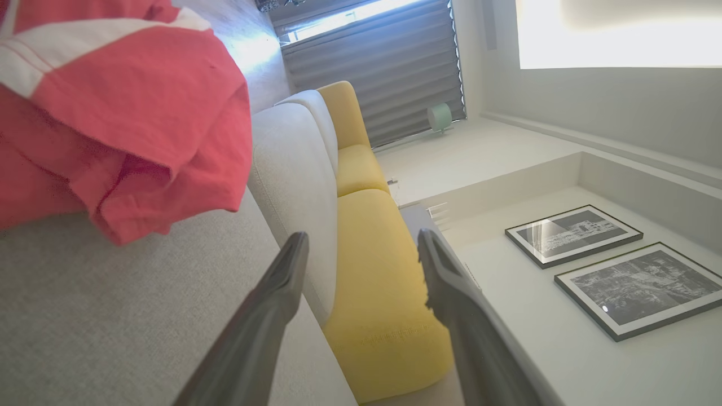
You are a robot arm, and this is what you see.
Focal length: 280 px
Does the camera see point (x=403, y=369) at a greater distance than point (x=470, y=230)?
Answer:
nope
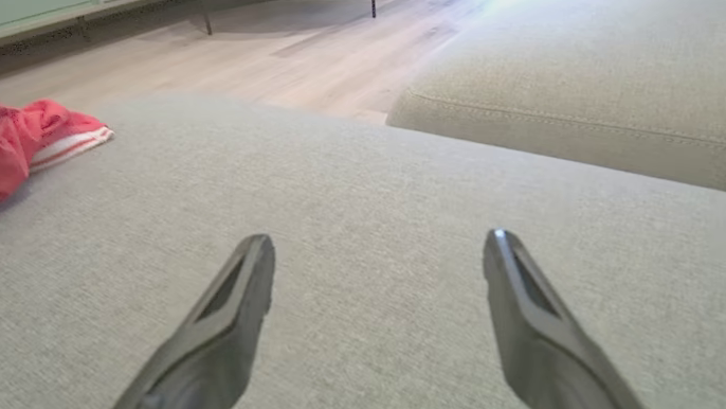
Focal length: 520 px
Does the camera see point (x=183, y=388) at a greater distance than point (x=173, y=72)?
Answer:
nope
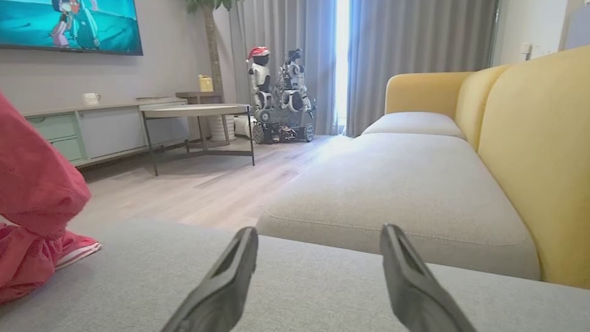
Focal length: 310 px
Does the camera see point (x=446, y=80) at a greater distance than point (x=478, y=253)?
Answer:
yep
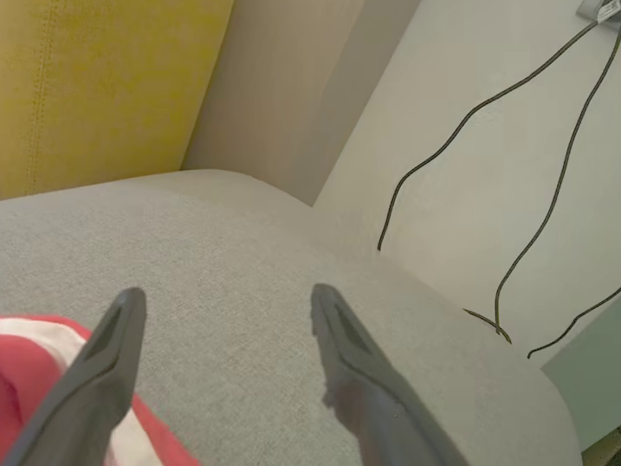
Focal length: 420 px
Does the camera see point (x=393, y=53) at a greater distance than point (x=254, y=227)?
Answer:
yep
